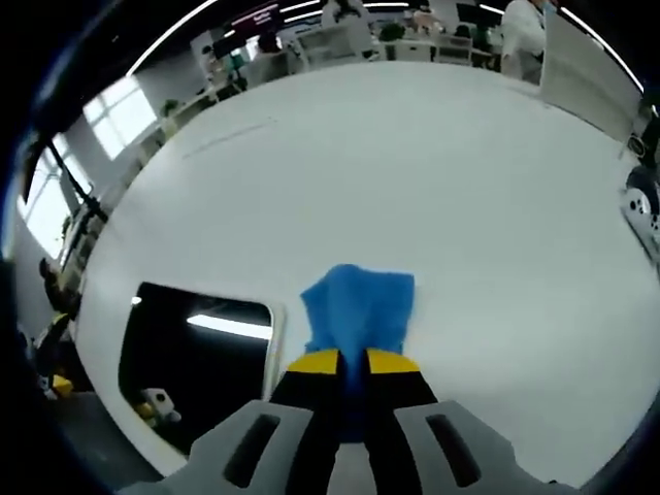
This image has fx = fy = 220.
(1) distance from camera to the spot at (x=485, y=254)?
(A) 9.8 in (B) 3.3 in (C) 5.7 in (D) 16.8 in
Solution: (C) 5.7 in
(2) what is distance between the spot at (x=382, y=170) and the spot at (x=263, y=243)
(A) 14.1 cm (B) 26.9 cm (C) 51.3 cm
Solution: (A) 14.1 cm
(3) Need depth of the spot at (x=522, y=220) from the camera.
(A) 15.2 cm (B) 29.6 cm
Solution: (A) 15.2 cm
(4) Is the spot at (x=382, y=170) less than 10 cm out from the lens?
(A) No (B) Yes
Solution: (A) No
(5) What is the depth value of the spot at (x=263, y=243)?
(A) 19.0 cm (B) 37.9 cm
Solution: (A) 19.0 cm
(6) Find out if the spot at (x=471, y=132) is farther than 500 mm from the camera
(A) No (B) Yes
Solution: (A) No
